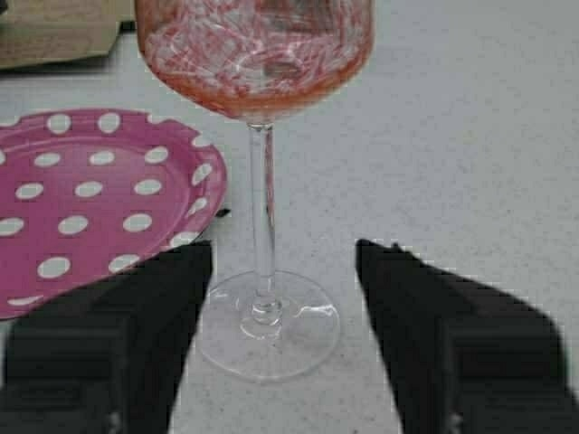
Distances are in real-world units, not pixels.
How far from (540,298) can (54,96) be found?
388 millimetres

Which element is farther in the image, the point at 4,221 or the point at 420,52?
the point at 420,52

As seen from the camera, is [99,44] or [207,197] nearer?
[207,197]

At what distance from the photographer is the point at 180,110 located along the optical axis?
449 millimetres

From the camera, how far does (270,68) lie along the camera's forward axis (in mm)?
182

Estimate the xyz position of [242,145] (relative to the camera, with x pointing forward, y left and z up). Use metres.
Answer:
(0.406, 0.034, 0.060)

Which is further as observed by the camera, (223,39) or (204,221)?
(204,221)

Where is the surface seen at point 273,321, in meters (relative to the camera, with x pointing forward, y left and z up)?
(0.271, 0.008, -0.039)

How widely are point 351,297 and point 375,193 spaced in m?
0.09

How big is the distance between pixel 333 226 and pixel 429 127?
13.5 centimetres

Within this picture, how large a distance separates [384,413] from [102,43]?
453mm

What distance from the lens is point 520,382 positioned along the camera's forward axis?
84 millimetres

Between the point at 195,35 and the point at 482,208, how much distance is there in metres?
0.21

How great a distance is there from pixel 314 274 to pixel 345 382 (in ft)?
0.22

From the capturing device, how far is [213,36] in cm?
18.1

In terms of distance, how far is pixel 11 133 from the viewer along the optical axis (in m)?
0.42

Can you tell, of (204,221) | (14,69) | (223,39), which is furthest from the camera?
(14,69)

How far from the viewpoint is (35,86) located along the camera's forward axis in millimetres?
494

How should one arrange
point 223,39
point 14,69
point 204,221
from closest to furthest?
point 223,39 < point 204,221 < point 14,69

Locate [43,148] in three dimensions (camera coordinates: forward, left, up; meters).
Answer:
(0.404, 0.167, 0.058)

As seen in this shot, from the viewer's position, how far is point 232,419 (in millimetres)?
230

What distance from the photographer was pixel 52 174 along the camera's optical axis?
0.38 m

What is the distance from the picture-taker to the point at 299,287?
0.943 ft
